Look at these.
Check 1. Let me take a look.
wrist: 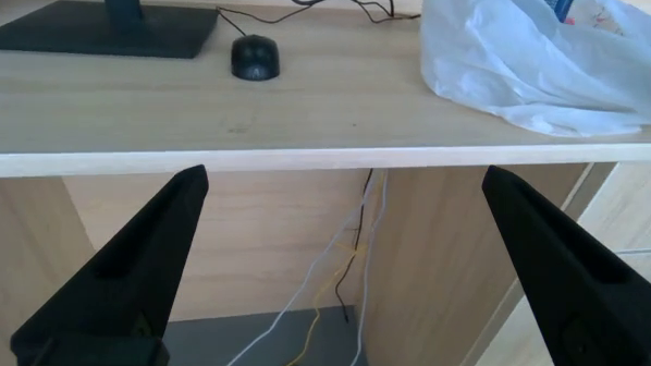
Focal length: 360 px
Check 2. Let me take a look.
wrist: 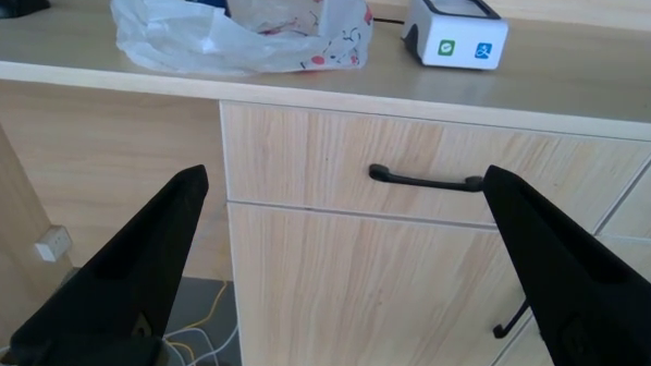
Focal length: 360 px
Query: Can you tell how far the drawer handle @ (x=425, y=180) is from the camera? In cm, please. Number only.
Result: 38.9
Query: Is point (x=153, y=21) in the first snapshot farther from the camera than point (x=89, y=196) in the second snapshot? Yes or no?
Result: No.
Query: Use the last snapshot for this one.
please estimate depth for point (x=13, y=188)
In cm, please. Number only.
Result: 98.0
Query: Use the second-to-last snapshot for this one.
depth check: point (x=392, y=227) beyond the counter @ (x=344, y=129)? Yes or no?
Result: Yes.
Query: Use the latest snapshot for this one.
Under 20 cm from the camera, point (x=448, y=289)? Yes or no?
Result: No.
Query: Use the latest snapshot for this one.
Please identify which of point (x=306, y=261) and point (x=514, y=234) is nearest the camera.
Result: point (x=514, y=234)
